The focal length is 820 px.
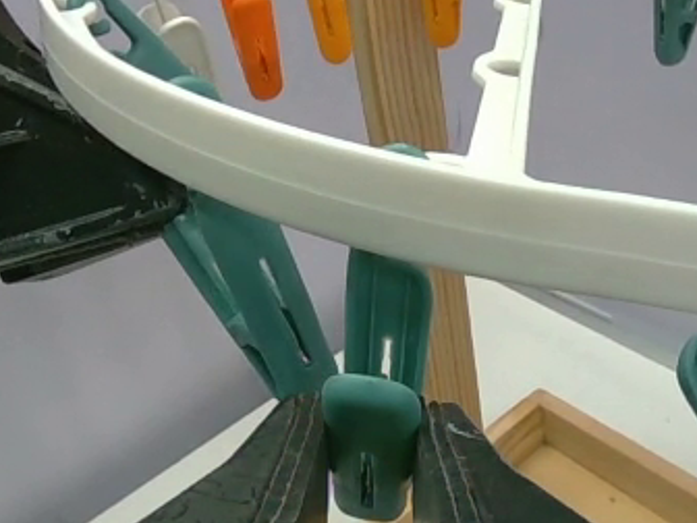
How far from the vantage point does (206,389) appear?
82.1 cm

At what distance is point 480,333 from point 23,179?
2.316ft

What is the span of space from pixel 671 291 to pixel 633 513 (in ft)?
1.833

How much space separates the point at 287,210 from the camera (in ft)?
0.435

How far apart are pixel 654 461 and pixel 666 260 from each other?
53.9cm

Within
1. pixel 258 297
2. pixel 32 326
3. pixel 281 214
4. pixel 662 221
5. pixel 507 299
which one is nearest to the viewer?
pixel 662 221

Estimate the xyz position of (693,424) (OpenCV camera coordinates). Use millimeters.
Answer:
(296, 139, 681)

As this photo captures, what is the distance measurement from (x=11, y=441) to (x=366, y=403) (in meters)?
0.671

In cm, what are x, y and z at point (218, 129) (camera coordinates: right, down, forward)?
(-2.1, -2.1, 13.6)

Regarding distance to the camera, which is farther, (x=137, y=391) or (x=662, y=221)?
(x=137, y=391)

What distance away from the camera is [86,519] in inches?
31.00

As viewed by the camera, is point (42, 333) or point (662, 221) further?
point (42, 333)

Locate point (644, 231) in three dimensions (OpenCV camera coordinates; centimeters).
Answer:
(4.1, -0.4, 11.3)

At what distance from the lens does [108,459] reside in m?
0.782

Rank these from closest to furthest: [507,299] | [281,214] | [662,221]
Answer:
[662,221], [281,214], [507,299]

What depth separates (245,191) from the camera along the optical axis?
13.6 centimetres

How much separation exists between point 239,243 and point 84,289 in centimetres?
58.0

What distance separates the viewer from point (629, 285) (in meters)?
0.116

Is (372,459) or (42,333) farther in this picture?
(42,333)

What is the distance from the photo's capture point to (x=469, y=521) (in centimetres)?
9.1

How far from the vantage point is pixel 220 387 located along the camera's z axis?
83.2cm

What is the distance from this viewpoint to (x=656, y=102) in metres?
0.678

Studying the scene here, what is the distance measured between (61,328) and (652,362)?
53.6cm
